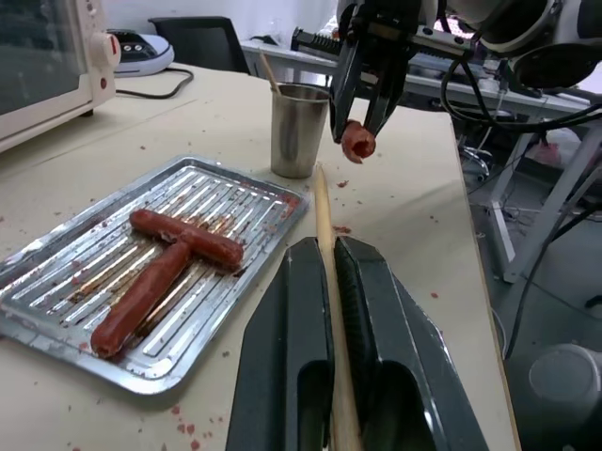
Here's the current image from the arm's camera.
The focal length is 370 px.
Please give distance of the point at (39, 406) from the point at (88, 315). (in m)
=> 0.055 m.
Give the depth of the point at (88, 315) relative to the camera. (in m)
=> 0.217 m.
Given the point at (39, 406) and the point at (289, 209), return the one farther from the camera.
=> The point at (289, 209).
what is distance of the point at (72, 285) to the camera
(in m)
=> 0.235 m.
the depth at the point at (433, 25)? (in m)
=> 0.245 m.
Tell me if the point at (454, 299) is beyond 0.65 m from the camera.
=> No.
